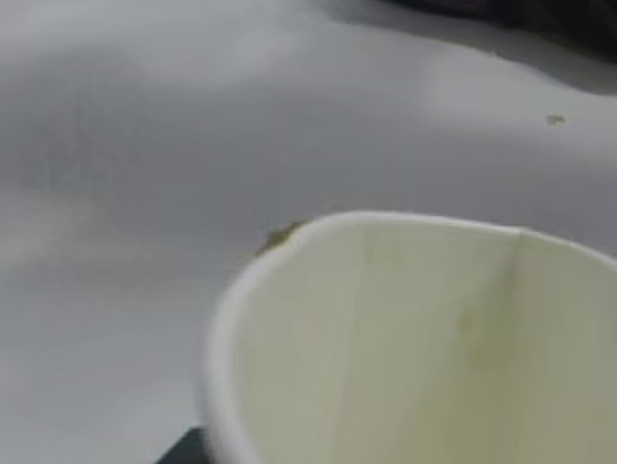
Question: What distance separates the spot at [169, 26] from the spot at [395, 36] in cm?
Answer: 7.5

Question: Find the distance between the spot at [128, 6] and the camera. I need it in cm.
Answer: 35.9

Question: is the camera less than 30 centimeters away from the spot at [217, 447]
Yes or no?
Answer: Yes

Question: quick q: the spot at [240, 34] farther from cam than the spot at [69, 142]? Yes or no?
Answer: Yes

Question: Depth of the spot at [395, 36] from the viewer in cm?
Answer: 33.7

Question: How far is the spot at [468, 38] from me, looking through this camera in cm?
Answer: 33.4

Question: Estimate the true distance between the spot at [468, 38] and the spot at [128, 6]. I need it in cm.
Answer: 11.7

